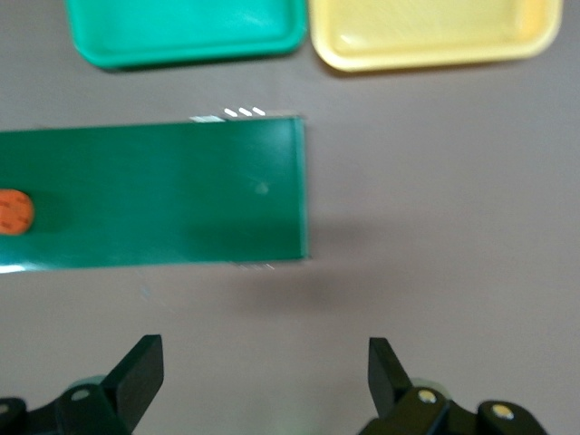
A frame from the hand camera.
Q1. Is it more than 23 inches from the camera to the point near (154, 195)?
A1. No.

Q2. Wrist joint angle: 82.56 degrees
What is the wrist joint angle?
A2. The wrist joint angle is 82.56 degrees.

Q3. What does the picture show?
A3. A gripper's two dark fingers are open above a grey surface with a green rectangular object, a small round orange item on it, and green and yellow trays at the top.

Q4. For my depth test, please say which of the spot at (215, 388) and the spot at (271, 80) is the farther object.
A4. The spot at (215, 388).

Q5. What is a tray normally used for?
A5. A tray is normally used for holding or carrying items.

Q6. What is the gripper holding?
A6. Nothing, it looks empty.

